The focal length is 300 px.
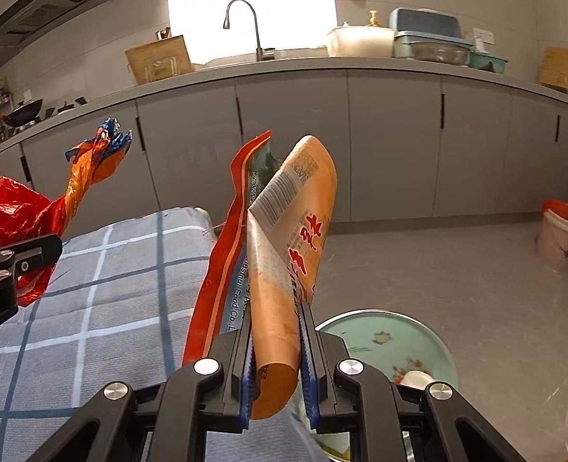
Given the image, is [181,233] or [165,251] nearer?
[165,251]

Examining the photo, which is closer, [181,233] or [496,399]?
[181,233]

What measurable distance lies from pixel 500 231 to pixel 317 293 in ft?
3.42

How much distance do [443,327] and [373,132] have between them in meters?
0.76

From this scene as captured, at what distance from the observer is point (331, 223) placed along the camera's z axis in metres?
1.30

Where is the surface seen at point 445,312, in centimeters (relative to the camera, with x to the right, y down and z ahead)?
(54.5, 27.1, 86.4)

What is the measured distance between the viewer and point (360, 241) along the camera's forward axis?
128.2cm

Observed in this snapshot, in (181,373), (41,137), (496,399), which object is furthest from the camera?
(41,137)

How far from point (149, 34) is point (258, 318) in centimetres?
187.6

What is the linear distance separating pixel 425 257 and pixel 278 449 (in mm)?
1142

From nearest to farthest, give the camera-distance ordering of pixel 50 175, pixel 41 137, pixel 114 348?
pixel 114 348 → pixel 41 137 → pixel 50 175

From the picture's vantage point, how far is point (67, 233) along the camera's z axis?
1.33 meters

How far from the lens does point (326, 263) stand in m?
1.17

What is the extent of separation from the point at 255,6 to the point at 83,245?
1531mm

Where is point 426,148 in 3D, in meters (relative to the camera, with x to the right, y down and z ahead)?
(0.599, -0.347, 1.112)

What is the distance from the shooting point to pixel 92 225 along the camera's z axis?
130.9cm

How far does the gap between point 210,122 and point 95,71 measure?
1.13 meters

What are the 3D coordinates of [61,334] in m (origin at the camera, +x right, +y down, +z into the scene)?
(-0.267, 0.123, 0.266)

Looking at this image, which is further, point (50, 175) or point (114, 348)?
point (50, 175)

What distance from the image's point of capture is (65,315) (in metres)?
0.29

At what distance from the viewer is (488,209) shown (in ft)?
4.05

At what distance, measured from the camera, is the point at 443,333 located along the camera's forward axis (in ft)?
2.60

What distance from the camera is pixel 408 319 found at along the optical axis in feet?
1.20
